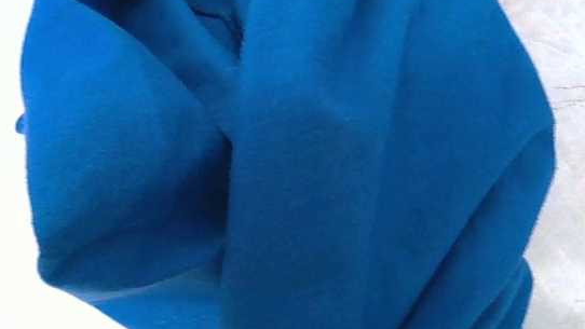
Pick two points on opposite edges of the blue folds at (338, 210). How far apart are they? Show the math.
Real span ≈ 13.7 cm
Edge pixels: (31, 210), (539, 210)
Span in the image = 539 − 31 = 508 px
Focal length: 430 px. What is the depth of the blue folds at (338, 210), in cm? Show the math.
Depth = focal length × real span / span in the image = 430 × 13.7 / 508 = 11.6 cm
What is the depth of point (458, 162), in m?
0.115
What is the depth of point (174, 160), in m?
0.112
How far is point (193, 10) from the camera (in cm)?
14.8
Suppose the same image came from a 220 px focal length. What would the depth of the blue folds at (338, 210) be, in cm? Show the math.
Depth = focal length × real span / span in the image = 220 × 13.7 / 508 = 5.9 cm
